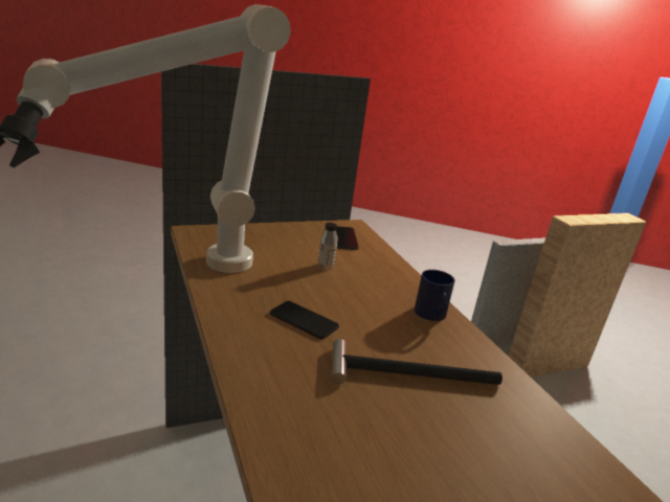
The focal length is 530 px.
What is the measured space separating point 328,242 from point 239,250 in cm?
22.8

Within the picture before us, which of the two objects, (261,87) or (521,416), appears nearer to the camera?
(521,416)

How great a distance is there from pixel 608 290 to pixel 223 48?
84.28 inches

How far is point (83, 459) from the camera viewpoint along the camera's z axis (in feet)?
5.986

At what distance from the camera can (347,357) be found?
1.031 m

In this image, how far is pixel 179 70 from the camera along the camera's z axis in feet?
4.838

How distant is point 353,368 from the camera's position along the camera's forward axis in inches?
41.03

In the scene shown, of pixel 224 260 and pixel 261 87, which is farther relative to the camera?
pixel 224 260

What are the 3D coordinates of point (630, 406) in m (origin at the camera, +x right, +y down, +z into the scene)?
(1.376, 0.724, 2.477)

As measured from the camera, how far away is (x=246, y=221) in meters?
1.290

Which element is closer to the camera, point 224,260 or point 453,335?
point 453,335

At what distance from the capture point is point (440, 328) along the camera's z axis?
121.6 centimetres

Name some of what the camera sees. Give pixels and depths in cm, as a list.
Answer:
- phone (305, 319): 116.5 cm
- mug (433, 295): 121.6 cm
- bottle (328, 247): 138.0 cm

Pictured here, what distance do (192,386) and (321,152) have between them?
98.1 cm

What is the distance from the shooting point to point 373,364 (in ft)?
3.376

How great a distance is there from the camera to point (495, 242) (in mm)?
2378

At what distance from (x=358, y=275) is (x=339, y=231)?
27.0 centimetres

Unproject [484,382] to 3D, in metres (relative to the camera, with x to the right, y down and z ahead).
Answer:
(0.292, 0.257, 1.041)
